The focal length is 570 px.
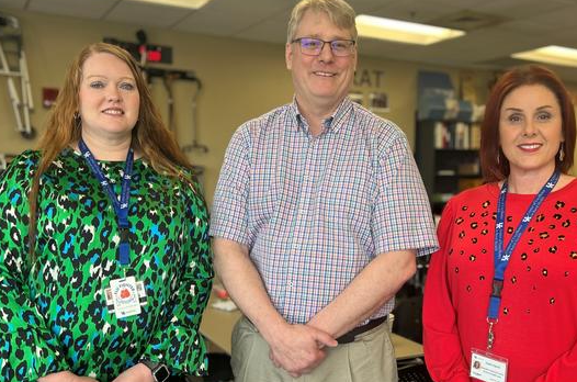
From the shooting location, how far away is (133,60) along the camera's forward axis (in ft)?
5.51

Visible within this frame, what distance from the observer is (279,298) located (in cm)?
152

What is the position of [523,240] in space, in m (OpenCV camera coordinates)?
(0.61, 0.13, 1.45)

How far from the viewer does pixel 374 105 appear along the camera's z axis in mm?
7824

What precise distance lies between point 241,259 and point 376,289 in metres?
0.37

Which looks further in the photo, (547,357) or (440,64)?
(440,64)

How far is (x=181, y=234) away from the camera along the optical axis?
1593 millimetres

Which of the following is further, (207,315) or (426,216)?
(207,315)

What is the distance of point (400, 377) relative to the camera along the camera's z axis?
211cm

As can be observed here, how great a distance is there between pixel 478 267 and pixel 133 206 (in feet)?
3.10

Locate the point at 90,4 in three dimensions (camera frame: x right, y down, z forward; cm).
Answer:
(-184, -173, 547)

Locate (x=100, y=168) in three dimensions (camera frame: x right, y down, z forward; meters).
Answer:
(-0.52, -0.06, 1.61)

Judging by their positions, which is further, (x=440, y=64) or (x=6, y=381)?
(x=440, y=64)

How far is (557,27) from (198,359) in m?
5.61

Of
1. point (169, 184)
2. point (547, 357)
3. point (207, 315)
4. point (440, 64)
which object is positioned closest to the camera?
point (547, 357)

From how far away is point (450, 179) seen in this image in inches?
326

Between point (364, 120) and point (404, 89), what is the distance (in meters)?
6.72

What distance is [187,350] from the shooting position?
1.58 metres

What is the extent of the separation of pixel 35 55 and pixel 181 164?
485 centimetres

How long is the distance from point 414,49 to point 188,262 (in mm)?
6229

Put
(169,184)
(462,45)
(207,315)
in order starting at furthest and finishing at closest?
(462,45) → (207,315) → (169,184)

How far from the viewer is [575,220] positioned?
140 cm

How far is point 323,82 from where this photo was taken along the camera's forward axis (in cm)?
153
